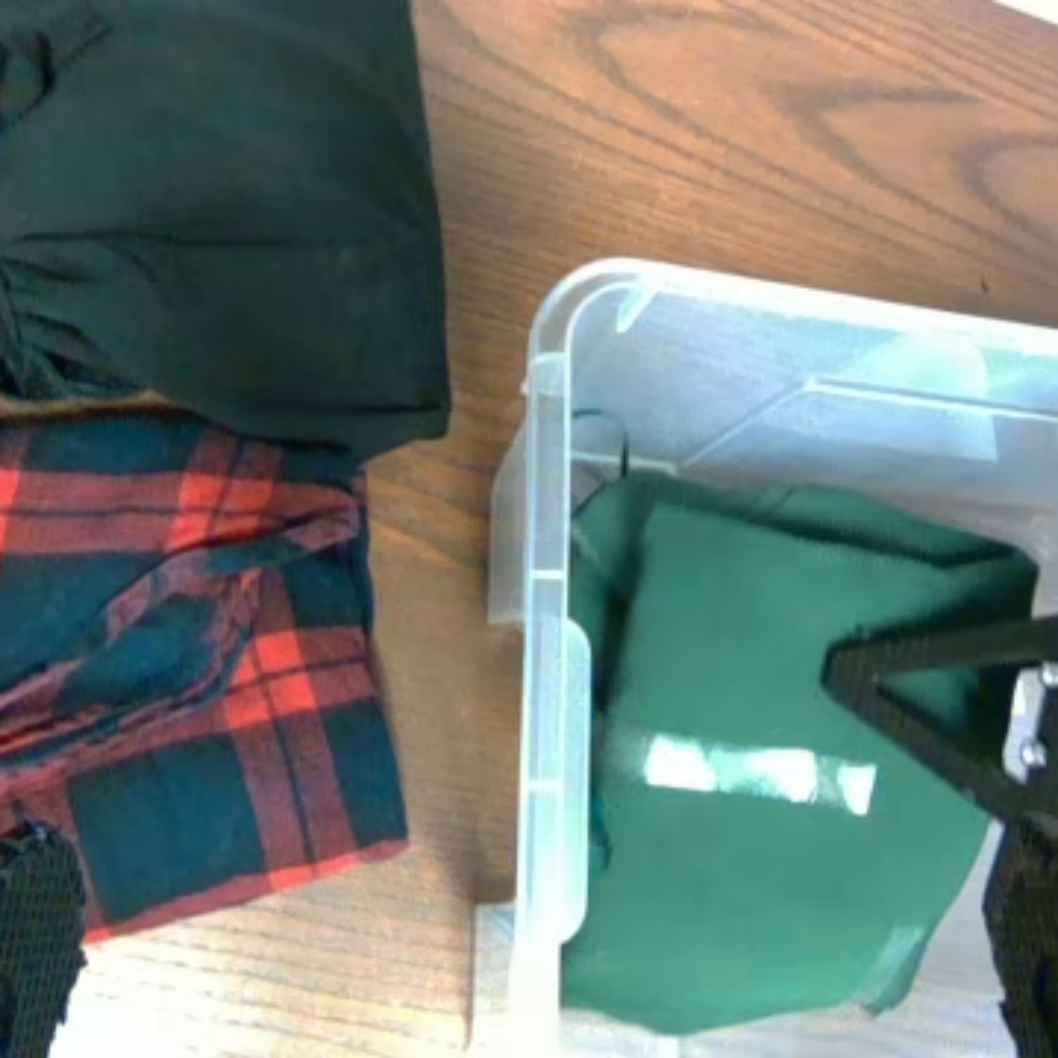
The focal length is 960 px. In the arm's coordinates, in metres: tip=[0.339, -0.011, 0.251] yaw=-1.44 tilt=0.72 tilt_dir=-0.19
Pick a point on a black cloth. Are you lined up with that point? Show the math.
Black cloth: pixel (10, 204)
Where the gripper would land if lowered vertically: (325, 781)
Gap right in the picture: about -0.109 m
Gap up in the picture: about 0.178 m
Picture right, in the arm's axes = (cos(yaw), sin(yaw)) = (cos(-1.44), sin(-1.44)) = (0.130, -0.991)
Picture up, in the arm's axes = (-sin(yaw), cos(yaw)) = (0.991, 0.130)
Move = gap right * picture right + gap up * picture up = -0.109 * (0.130, -0.991) + 0.178 * (0.991, 0.130) = (0.162, 0.131) m
Goal = tip + move = (0.339, -0.011) + (0.162, 0.131) = (0.501, 0.120) m
Distance to move = sqrt(0.162^2 + 0.131^2) = 0.208 m
Lined up (within 0.02 m)? 0.208 >= 0.02, so no
